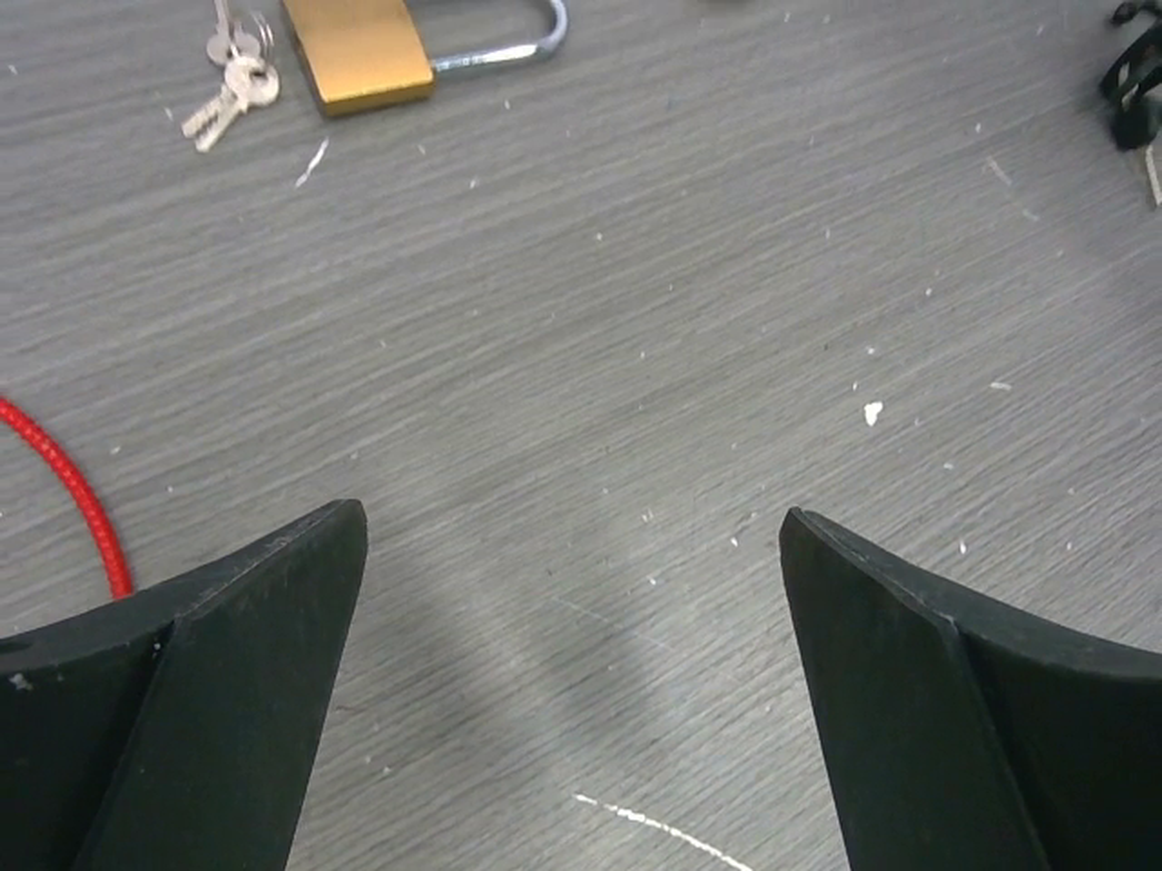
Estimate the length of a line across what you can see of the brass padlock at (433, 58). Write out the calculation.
Actual size ≈ 9.9 cm
Endpoints: (304, 58), (545, 58)
Size in pixels = 545 − 304 = 241 px
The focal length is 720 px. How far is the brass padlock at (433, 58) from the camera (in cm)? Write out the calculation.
Depth = focal length × actual size / size in pixels = 720 × 9.9 / 241 = 29.6 cm
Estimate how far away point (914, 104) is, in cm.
34.1
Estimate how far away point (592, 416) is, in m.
0.264
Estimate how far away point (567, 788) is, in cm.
22.5
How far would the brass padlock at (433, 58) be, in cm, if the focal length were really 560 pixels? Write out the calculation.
Depth = focal length × actual size / size in pixels = 560 × 9.9 / 241 = 23.0 cm
